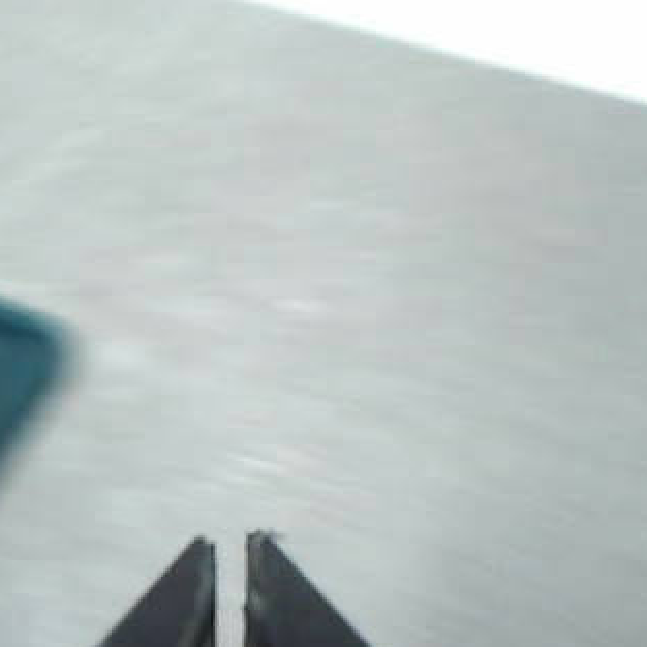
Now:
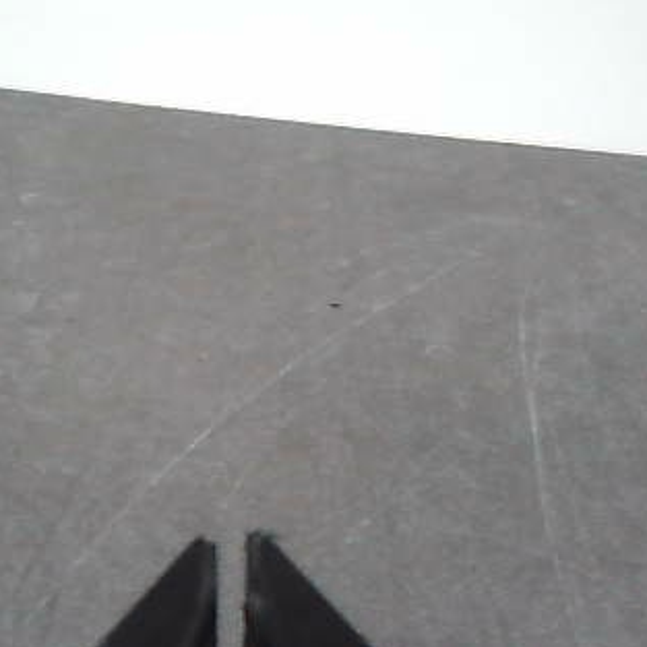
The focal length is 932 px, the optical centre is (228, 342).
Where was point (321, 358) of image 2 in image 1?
out of view
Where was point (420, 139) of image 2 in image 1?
out of view
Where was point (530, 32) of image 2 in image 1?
out of view
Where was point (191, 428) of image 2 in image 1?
[540, 618]
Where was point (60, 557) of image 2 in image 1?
out of view
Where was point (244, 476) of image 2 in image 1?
out of view
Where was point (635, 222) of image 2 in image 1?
out of view
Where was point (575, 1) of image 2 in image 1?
out of view
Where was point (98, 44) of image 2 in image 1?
out of view
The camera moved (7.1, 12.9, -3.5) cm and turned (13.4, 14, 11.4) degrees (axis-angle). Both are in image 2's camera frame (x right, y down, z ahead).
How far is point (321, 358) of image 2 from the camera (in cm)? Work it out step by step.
Match in image 1: out of view, so can't triangulate
Depth by eye ≈ 42.1 cm
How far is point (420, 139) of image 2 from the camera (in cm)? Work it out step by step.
Match in image 1: out of view, so can't triangulate
Depth by eye ≈ 71.4 cm
